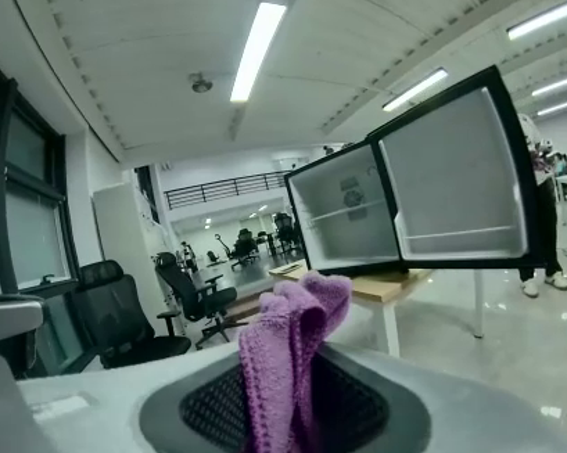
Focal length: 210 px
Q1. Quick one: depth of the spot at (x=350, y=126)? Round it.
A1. About 373cm

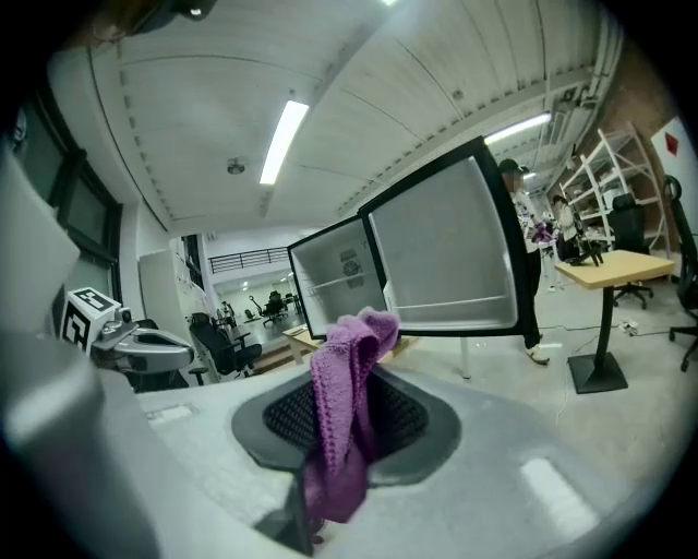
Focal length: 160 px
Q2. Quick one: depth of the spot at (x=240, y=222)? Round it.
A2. About 261cm

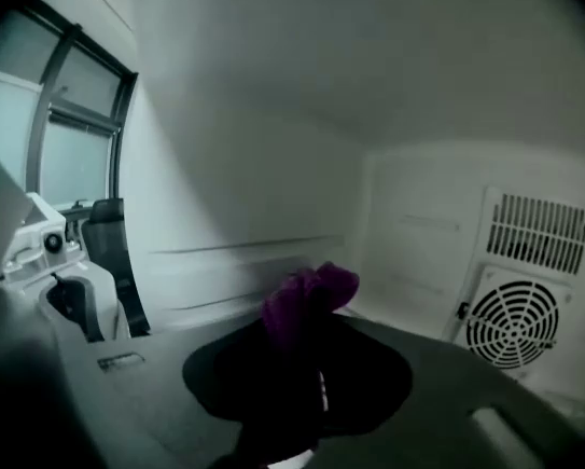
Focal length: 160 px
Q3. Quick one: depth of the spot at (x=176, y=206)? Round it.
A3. About 8cm

